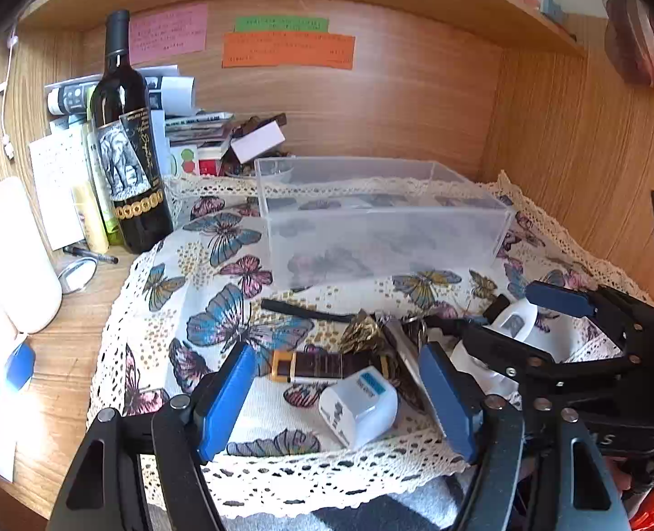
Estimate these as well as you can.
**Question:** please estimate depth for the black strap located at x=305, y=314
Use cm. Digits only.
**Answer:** 21.6

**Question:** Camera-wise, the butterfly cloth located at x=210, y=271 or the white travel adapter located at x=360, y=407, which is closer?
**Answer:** white travel adapter

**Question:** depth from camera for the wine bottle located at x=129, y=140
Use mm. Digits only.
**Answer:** 207

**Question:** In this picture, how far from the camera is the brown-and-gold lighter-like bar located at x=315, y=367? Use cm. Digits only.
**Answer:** 16.8

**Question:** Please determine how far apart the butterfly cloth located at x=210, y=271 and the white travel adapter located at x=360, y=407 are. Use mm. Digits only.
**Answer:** 190

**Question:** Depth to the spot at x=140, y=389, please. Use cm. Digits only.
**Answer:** 14.2

